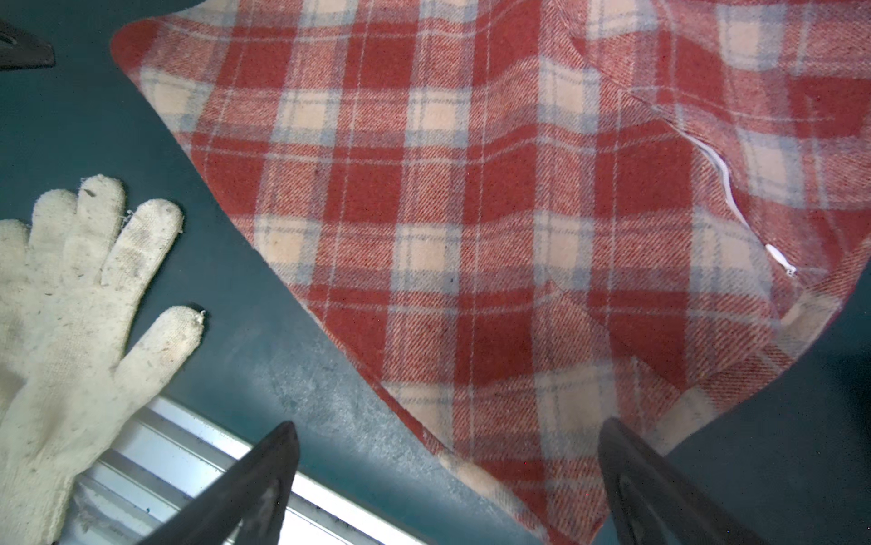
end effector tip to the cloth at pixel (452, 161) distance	0.16 m
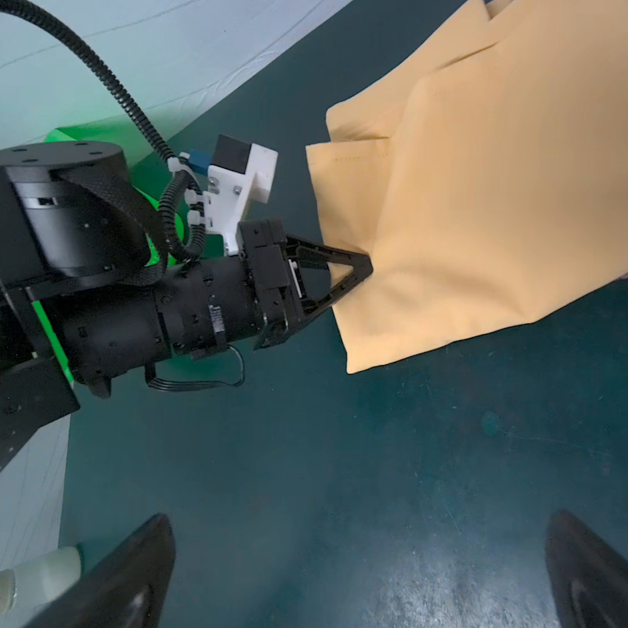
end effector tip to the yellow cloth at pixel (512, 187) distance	0.20 m
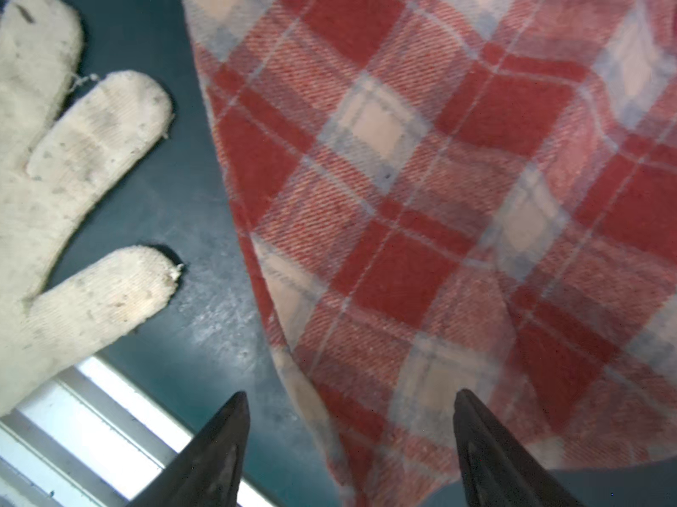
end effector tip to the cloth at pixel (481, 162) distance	0.13 m
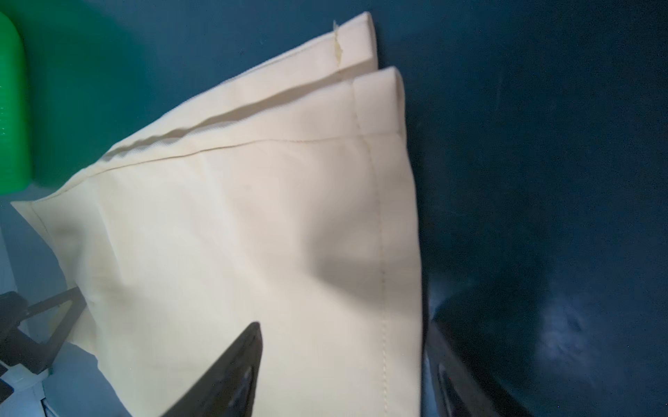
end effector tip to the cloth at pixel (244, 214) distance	0.07 m
